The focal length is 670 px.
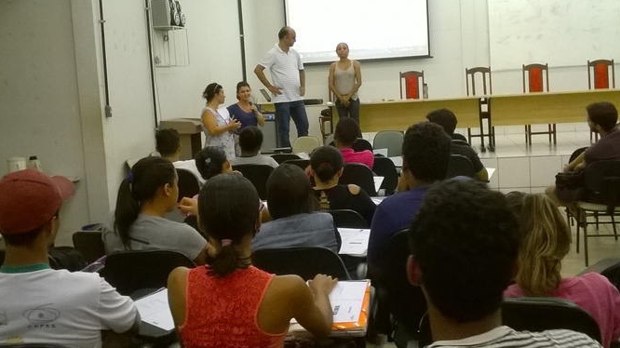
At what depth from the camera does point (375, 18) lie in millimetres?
10116

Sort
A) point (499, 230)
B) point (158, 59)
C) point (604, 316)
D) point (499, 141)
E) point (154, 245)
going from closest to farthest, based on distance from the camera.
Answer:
point (499, 230)
point (604, 316)
point (154, 245)
point (158, 59)
point (499, 141)

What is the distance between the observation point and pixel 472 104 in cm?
828

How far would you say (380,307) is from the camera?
2607 millimetres

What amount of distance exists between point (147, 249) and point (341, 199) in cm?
113

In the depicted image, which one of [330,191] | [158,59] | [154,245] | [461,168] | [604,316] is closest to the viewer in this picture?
[604,316]

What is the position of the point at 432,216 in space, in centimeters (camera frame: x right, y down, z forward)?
(19, 7, 105)

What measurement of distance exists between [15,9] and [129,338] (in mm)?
4460

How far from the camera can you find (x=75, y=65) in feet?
18.3

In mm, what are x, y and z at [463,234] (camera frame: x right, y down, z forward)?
(234, 93, 1017)

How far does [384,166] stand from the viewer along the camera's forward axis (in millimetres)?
4876

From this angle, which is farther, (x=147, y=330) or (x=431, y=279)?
(x=147, y=330)

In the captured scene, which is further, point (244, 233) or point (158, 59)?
point (158, 59)

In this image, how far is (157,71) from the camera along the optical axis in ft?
22.4

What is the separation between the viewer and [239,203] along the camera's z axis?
186 centimetres

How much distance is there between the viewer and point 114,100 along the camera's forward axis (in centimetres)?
585

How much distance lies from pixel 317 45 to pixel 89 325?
8909 mm

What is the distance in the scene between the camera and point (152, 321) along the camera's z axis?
6.70 feet

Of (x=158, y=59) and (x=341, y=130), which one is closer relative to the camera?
(x=341, y=130)

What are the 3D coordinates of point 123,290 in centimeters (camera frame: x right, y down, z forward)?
(-71, 44, 257)

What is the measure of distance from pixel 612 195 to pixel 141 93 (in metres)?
4.26

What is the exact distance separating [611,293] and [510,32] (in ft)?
28.6

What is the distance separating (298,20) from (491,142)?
383cm
